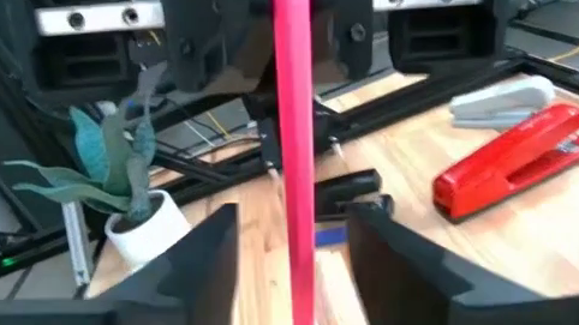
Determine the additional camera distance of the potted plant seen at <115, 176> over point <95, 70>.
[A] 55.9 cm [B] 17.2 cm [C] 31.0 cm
C
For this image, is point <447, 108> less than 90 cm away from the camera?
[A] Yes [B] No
A
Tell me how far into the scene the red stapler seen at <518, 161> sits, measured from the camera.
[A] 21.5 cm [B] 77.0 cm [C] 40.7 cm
C
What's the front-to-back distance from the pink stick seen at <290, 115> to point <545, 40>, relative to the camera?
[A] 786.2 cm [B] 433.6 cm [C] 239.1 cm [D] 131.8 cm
C
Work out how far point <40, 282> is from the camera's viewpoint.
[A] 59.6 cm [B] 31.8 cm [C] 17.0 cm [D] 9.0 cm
A
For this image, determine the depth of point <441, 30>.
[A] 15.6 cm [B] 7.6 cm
A
